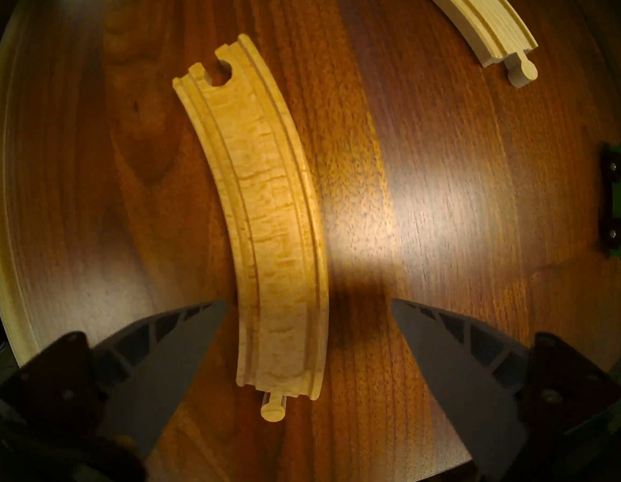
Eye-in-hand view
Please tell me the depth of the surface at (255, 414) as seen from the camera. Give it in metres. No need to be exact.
Around 0.13 m.
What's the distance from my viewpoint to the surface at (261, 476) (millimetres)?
Looks like 135 mm.
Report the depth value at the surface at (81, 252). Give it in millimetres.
Estimated at 118 mm.
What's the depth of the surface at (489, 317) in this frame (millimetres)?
It's 128 mm away.
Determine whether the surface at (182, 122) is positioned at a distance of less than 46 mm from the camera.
no
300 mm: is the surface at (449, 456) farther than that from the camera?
no
